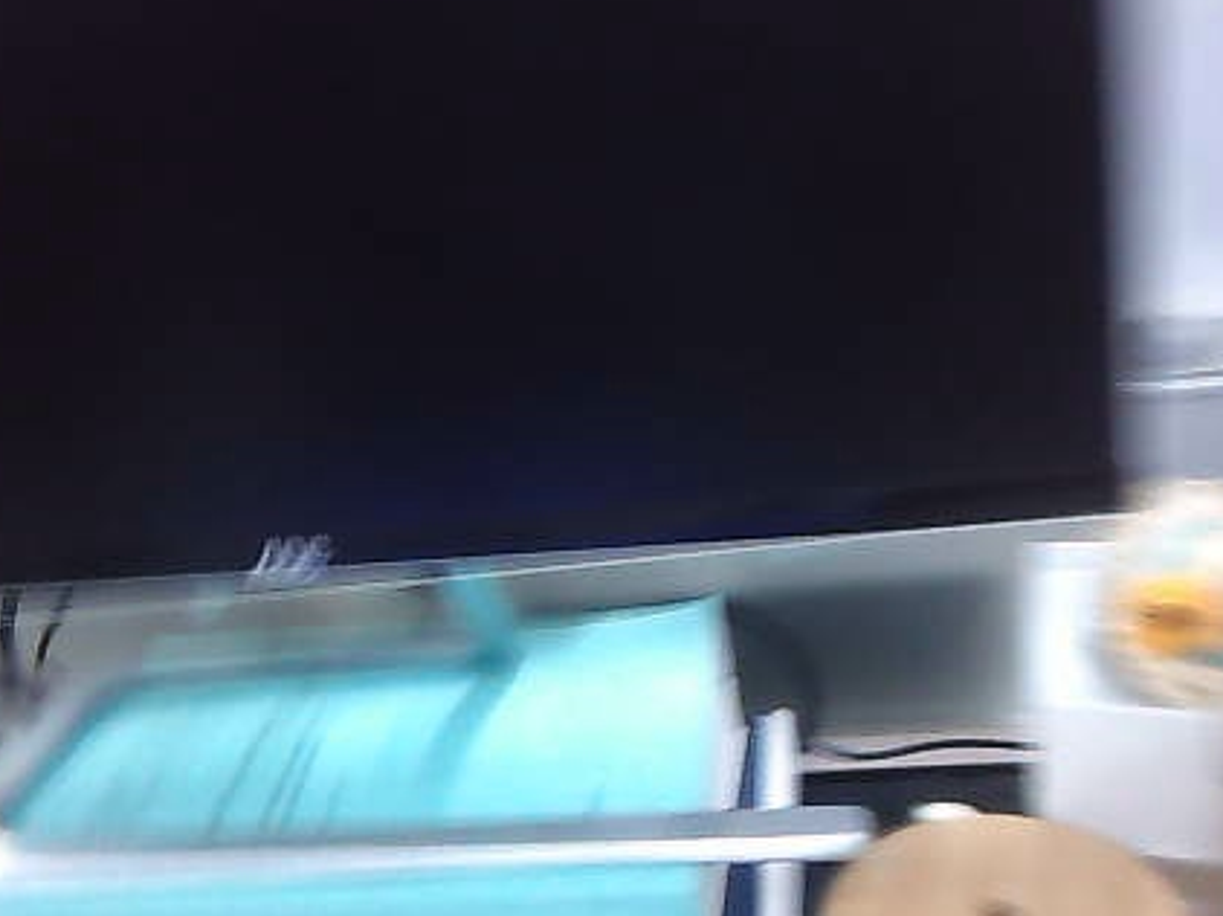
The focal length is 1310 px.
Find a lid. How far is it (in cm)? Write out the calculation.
Position in the image: (975, 894)
Edges: (824, 914), (1186, 910)
Apparent span = √((1186 − 824)² + (914 − 910)²) = 362 px
Real span ≈ 10.4 cm
Depth = focal length × real span ÷ apparent span = 1310 × 10.4 ÷ 362 = 37.6 cm
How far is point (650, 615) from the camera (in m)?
0.545
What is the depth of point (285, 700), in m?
0.515
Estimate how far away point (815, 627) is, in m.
0.596
